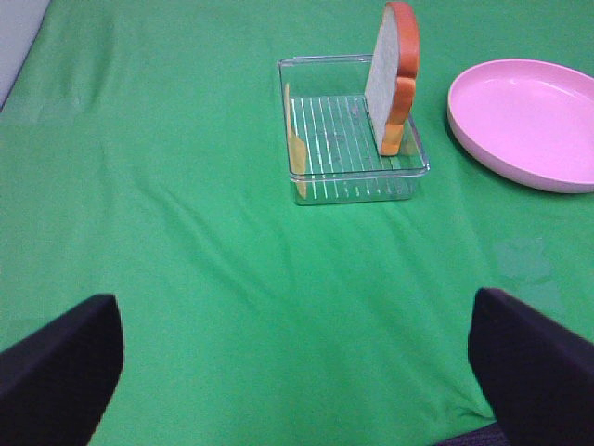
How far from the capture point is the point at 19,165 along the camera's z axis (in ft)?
1.587

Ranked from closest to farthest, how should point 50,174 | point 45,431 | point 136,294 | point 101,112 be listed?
point 45,431
point 136,294
point 50,174
point 101,112

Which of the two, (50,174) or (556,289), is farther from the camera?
(50,174)

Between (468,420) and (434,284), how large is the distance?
0.110m

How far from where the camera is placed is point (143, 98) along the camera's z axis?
1.830ft

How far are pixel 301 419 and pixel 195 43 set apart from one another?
504mm

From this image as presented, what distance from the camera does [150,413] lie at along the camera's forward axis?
0.335 meters

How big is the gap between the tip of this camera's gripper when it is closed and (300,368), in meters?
0.255

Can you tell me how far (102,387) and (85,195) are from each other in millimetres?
392

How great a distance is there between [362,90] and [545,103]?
220 mm

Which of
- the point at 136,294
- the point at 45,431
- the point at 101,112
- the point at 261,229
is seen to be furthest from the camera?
the point at 101,112

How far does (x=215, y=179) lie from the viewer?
478 millimetres

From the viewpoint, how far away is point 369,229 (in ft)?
1.451

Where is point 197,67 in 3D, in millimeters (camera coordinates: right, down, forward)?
(-128, -177, 601)

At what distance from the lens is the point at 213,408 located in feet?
1.107

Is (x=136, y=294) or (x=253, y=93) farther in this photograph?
(x=253, y=93)

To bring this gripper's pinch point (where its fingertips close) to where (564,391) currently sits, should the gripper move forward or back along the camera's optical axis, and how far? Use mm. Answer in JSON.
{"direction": "back", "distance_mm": 37}

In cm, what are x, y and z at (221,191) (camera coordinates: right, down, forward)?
(-7.6, -1.1, 46.9)

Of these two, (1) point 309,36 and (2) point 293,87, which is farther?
(1) point 309,36

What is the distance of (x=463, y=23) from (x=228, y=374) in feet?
1.961

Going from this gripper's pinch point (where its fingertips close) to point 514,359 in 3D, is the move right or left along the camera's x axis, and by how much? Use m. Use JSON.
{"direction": "right", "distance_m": 0.048}

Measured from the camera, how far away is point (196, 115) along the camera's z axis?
542mm

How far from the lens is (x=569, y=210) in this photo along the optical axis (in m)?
0.462

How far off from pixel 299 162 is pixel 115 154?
7.85 inches

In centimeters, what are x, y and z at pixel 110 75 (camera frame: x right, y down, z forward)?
(-23.4, -16.1, 58.5)

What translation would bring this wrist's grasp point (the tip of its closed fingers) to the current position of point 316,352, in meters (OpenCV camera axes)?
(0.017, 0.087, 0.244)

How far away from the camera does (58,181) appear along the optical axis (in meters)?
0.471
